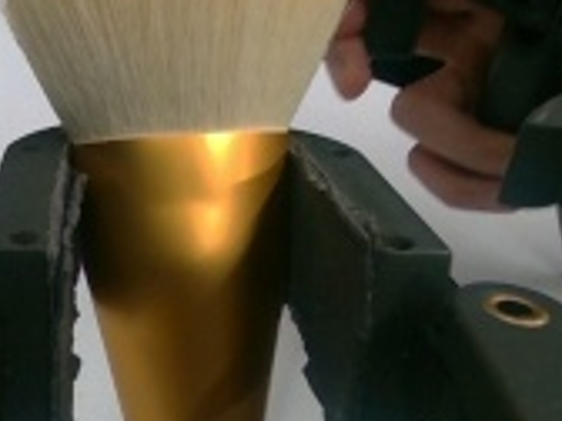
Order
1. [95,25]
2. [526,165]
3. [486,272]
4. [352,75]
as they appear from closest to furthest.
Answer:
1. [95,25]
2. [526,165]
3. [352,75]
4. [486,272]

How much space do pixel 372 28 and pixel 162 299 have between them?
0.191 metres

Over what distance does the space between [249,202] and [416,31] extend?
0.634ft

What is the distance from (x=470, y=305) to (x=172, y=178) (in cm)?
3.2

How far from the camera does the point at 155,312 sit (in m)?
0.084

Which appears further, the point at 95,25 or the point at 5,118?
the point at 5,118

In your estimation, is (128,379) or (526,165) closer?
(128,379)

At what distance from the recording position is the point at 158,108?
0.078 metres

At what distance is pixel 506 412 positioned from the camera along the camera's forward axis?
6.0 centimetres

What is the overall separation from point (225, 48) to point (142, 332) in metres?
0.034

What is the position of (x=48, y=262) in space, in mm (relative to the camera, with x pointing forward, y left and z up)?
(66, 22, -5)

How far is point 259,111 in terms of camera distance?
84 millimetres

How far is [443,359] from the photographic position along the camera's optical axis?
0.073 metres

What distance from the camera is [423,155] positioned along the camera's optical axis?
0.936 ft

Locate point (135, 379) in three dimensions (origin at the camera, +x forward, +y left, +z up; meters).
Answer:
(0.088, 0.018, -0.020)

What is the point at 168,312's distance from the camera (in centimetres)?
8.4

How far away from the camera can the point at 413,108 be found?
0.278 metres

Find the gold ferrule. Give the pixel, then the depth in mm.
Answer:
(192, 282), 83 mm
